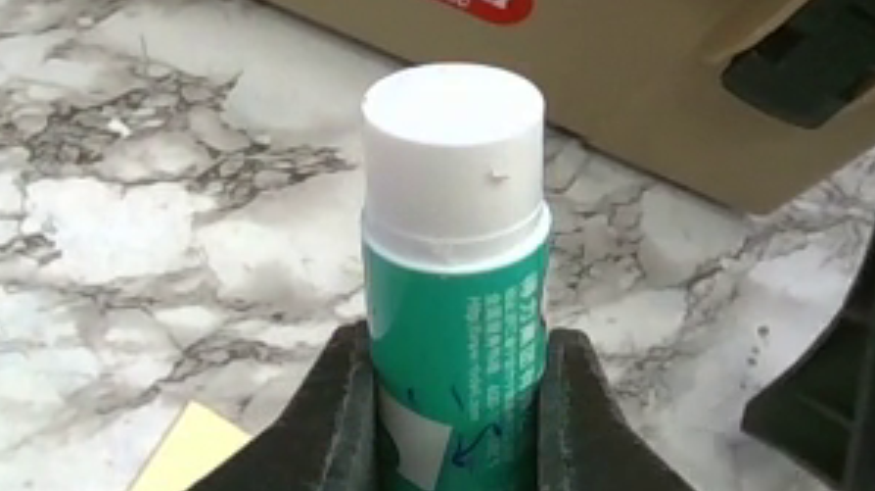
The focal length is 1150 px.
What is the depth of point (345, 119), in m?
0.475
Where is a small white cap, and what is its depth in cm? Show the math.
Pixel: (450, 130)
Edge pixels: (453, 66), (453, 266)
Apparent size = 266 - 66 = 200 px
Physical size ≈ 2.0 cm
Distance = focal length * physical size / apparent size = 1150 * 2.0 / 200 = 11.5 cm
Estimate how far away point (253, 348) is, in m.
0.405
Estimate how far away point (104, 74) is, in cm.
42.8
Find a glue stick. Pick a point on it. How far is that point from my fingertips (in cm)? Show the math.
Where the fingertips would meet: pixel (471, 357), depth ≈ 14.9 cm
Glue stick: pixel (459, 224), depth ≈ 10.7 cm
Forward = object depth - fingertip depth = 10.7 - 14.9 = -4.2 cm
Right of the fingertips ≈ 0.1 cm
Down from the fingertips ≈ -1.8 cm
Distance = sqrt(forward^2 + right^2 + down^2) = sqrt((-4.2)^2 + 0.1^2 + (-1.8)^2) = 4.6 cm
